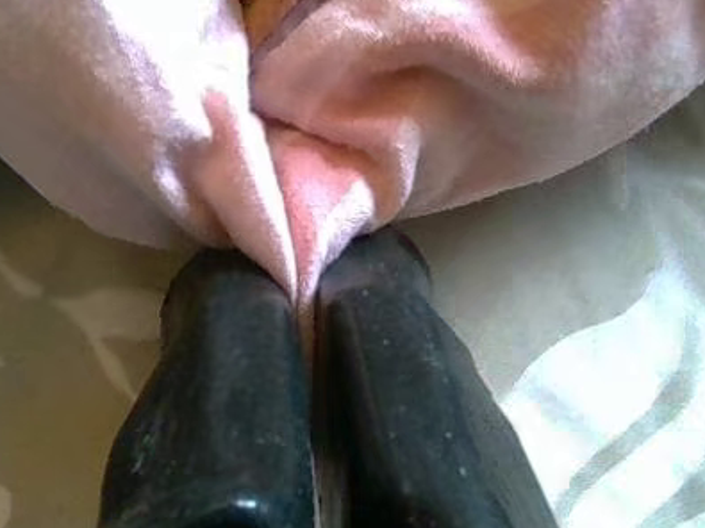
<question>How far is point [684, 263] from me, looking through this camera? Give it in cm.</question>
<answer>11.7 centimeters</answer>
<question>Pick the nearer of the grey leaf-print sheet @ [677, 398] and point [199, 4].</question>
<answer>point [199, 4]</answer>
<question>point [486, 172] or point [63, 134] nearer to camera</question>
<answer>point [63, 134]</answer>
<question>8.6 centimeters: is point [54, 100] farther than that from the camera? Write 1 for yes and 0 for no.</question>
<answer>0</answer>
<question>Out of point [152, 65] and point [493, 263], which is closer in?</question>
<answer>point [152, 65]</answer>
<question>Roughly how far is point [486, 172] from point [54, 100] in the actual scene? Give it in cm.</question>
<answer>5.2 centimeters</answer>
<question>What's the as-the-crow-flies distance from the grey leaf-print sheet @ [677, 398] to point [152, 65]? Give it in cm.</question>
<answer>8.9 centimeters</answer>
